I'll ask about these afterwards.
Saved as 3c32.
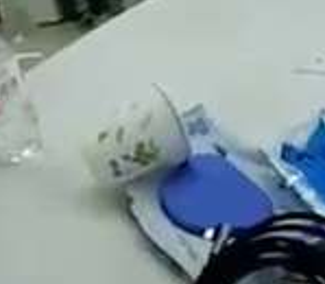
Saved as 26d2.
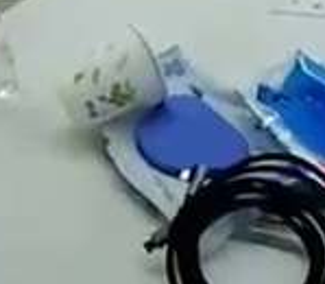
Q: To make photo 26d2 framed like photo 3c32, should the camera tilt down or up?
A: up
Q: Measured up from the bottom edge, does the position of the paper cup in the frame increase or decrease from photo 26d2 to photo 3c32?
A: decrease
